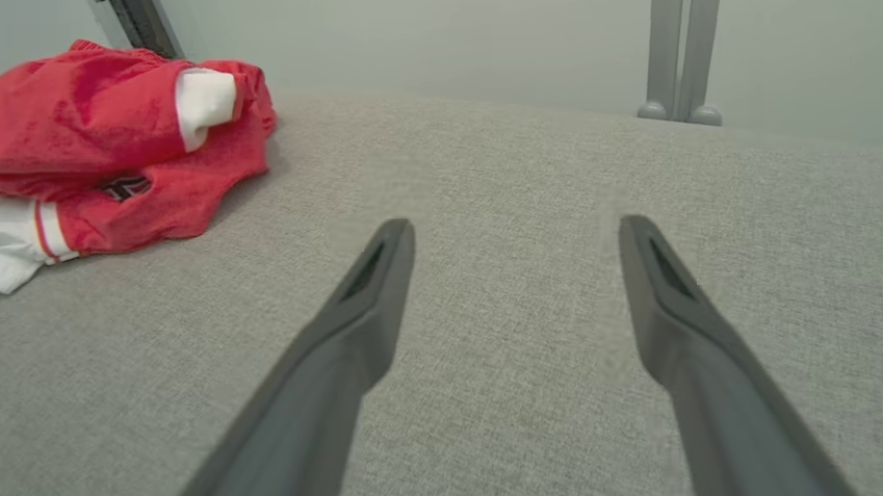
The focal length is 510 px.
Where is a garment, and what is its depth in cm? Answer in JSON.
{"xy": [92, 151], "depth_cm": 30.9}
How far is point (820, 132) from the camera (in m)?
0.62
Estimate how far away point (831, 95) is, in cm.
59.6
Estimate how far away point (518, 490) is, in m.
0.18
